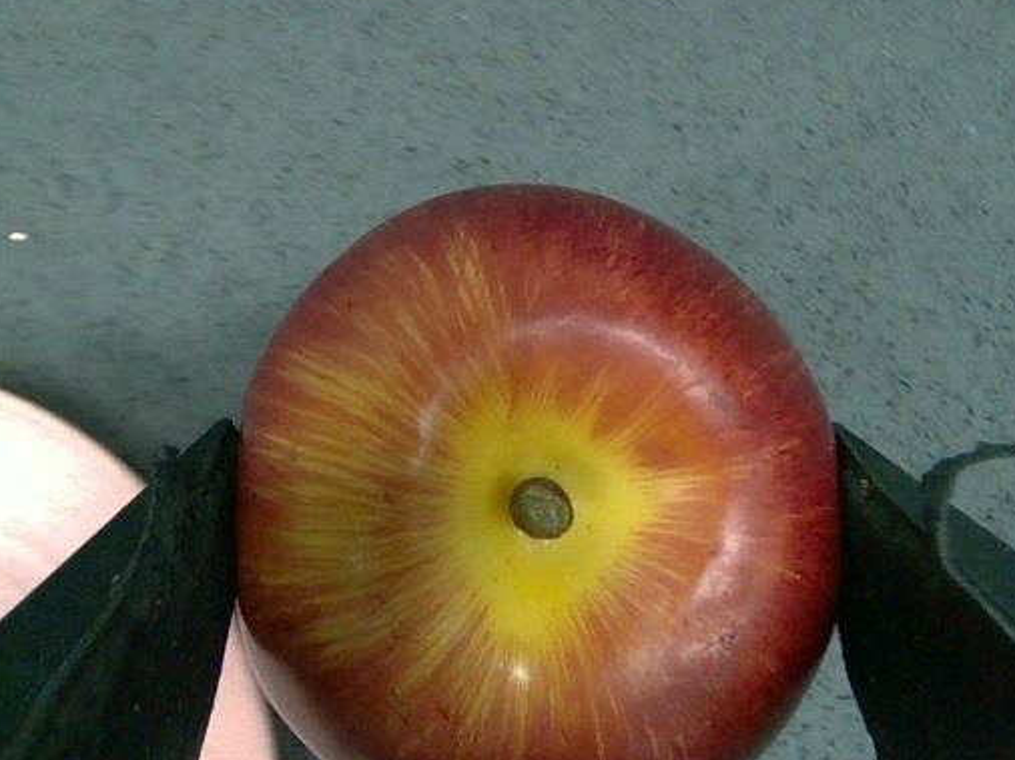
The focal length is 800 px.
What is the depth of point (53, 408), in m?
0.214
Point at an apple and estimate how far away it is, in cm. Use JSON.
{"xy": [540, 538], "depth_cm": 8.2}
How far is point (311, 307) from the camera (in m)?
0.093
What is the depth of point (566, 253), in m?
0.089
